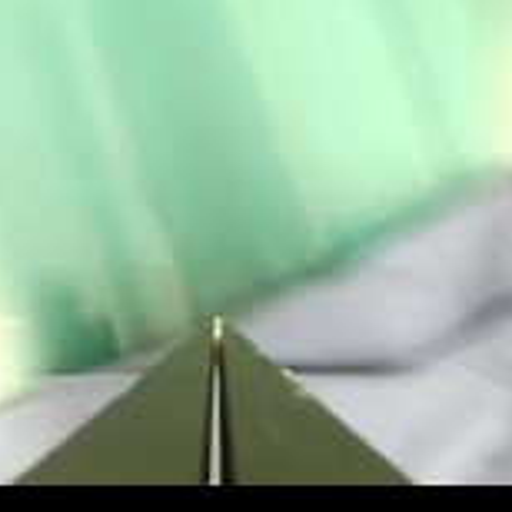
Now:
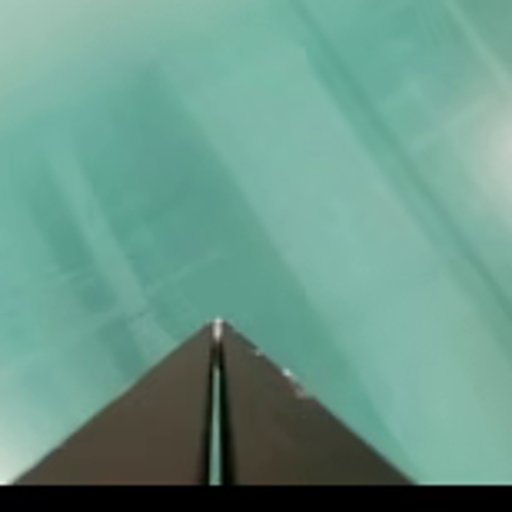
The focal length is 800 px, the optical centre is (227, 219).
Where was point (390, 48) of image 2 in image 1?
out of view
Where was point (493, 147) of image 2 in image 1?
out of view
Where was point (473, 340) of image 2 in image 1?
out of view
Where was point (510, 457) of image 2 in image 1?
out of view
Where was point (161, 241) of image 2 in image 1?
[325, 250]
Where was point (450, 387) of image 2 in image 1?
out of view
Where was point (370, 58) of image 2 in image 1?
out of view
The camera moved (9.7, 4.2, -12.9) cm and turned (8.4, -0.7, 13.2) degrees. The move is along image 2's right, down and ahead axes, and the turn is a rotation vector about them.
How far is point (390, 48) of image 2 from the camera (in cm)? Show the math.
Same point in image 1: out of view, so can't triangulate
Estimated depth: about 54.6 cm
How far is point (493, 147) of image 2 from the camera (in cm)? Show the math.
Same point in image 1: out of view, so can't triangulate
Estimated depth: about 52.8 cm
